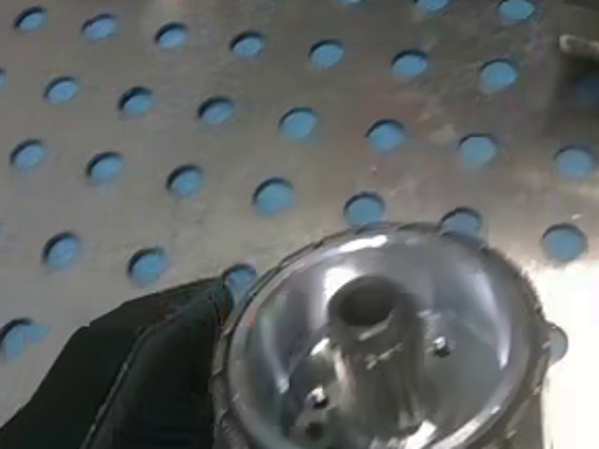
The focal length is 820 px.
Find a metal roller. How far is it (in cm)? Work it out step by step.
Pixel: (383, 362)
Endpoints: (218, 406), (539, 412)
Apparent size = √((539 - 218)² + (412 - 406)²) = 321 px
Actual size ≈ 3.2 cm
Distance = focal length · actual size / apparent size = 820 · 3.2 / 321 = 8.2 cm
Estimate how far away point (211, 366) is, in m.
0.10
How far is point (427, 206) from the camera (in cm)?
11.7
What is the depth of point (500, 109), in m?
0.12
